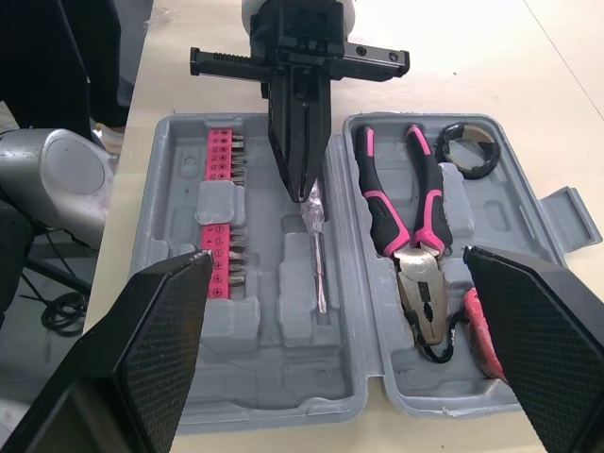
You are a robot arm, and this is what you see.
estimated depth of the point at (197, 142): 0.263 meters
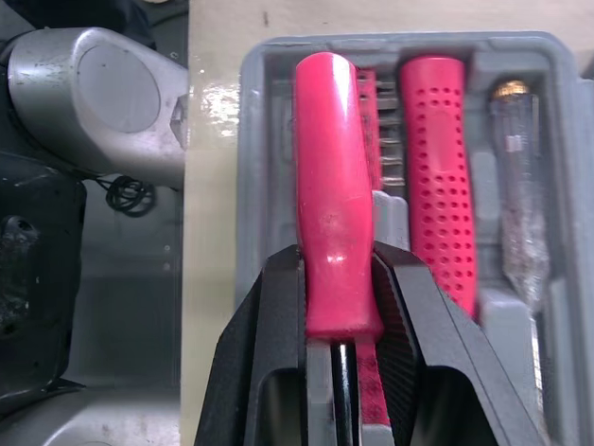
estimated depth of the point at (449, 160): 0.133 meters
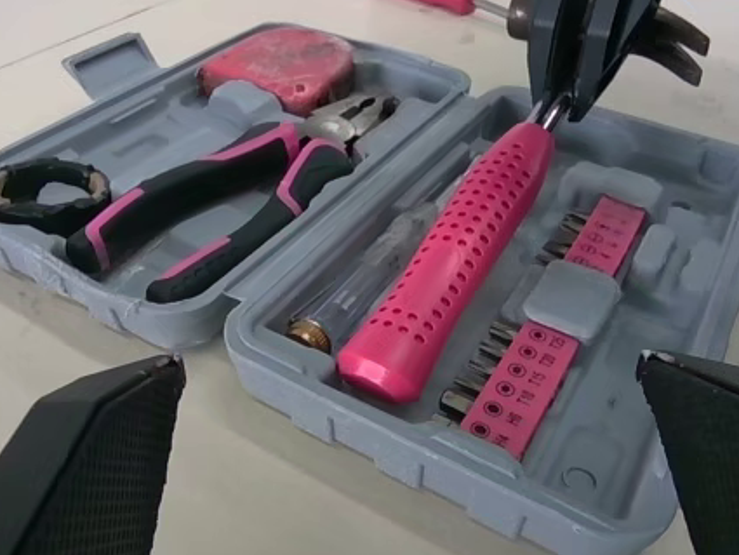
estimated depth of the point at (367, 44): 0.338 meters
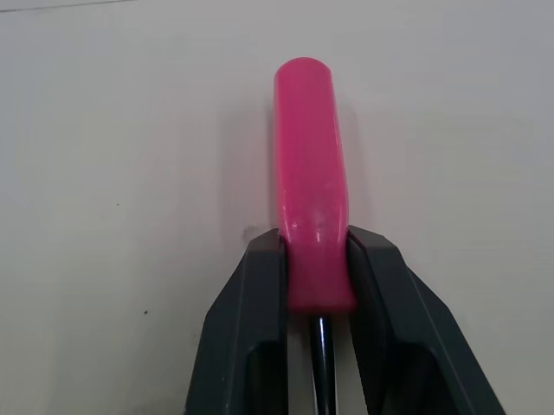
estimated depth of the point at (325, 346): 0.079 meters
